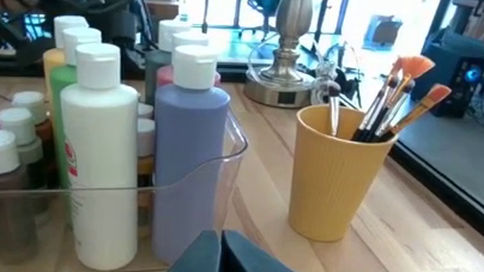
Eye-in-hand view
1. If the white bottle at (98, 101) and the lilac bottle at (191, 103) were swept leftward together in the camera's view, which of the lilac bottle at (191, 103) or the white bottle at (98, 101) would be at the back, liable to be bumped from behind?
the lilac bottle
2. To pass between the lilac bottle at (191, 103) and the white bottle at (98, 101) without going around either, which side of the lilac bottle at (191, 103) should the fingers skim past, left or right?
left
